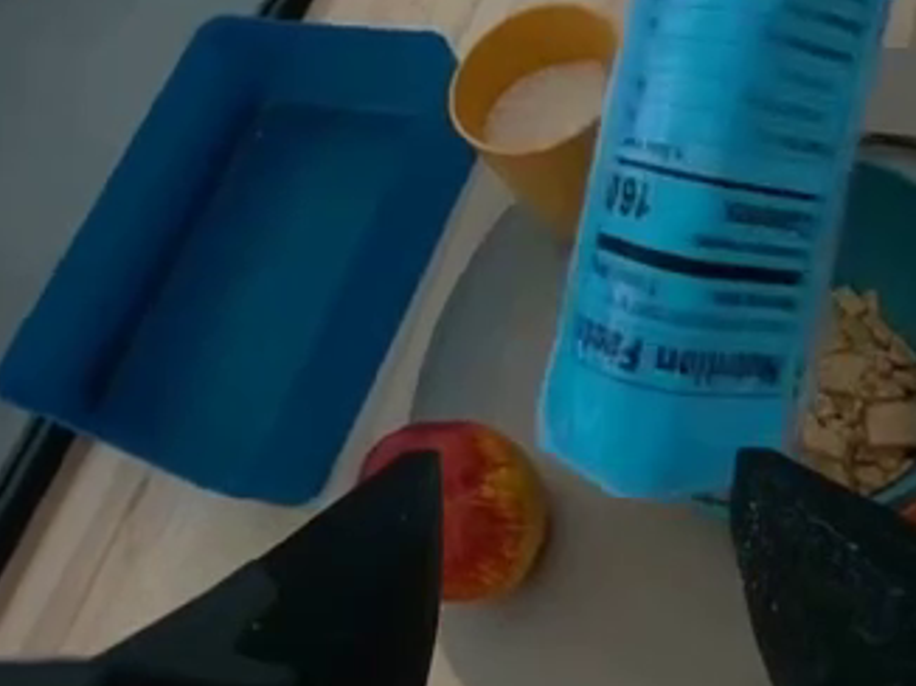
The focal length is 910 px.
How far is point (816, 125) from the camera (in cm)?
13.9
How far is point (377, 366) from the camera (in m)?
0.469
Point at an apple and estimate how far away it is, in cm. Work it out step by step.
Location: (467, 507)
Edge pixels: (413, 423), (522, 580)
Size in pixels = √((522 - 413)² + (580 - 423)²) = 191 px
Actual size ≈ 7.5 cm
Depth = focal length · actual size / size in pixels = 910 · 7.5 / 191 = 35.7 cm
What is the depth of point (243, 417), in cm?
49.2
